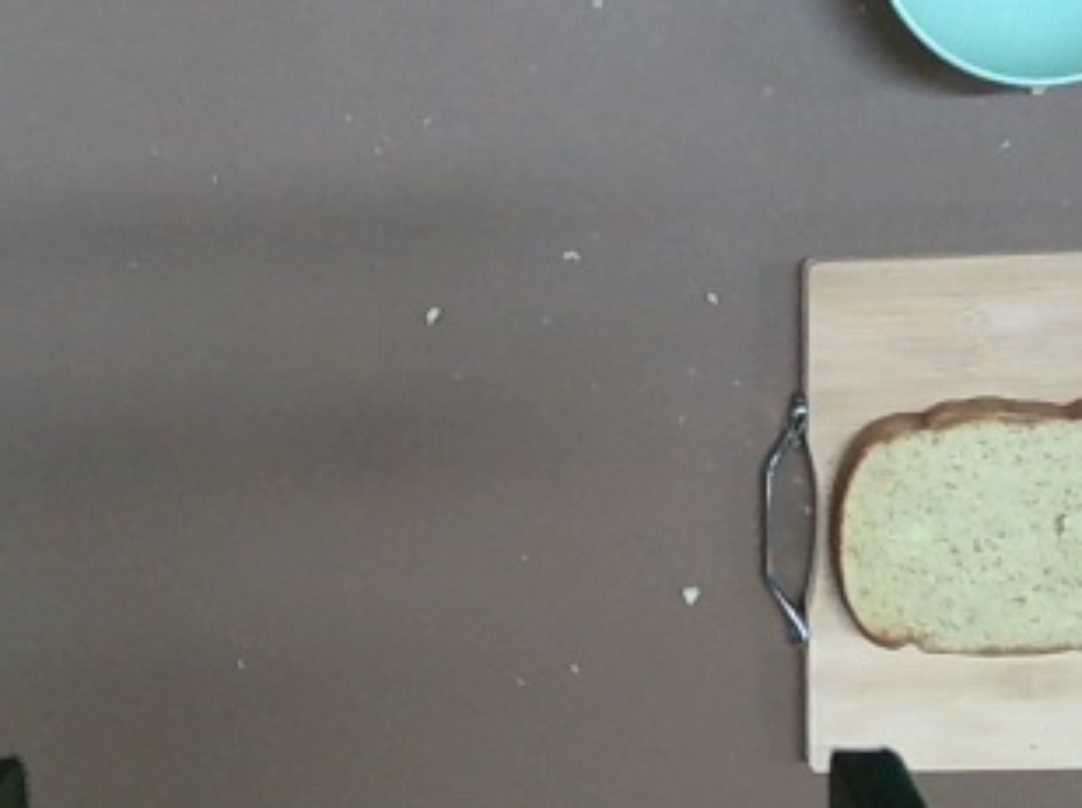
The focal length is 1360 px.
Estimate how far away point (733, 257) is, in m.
0.588
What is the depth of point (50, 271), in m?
0.605
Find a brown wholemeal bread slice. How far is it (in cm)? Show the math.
Pixel: (999, 522)
Opposite edges: (1004, 400), (1004, 652)
Size in the image = 652 - 400 = 252 px
Physical size: about 11.5 cm
Distance from the camera = focal length * physical size / size in the image = 1360 * 11.5 / 252 = 62.1 cm
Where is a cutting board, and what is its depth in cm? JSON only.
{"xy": [1041, 327], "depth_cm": 57.5}
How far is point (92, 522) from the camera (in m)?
0.625
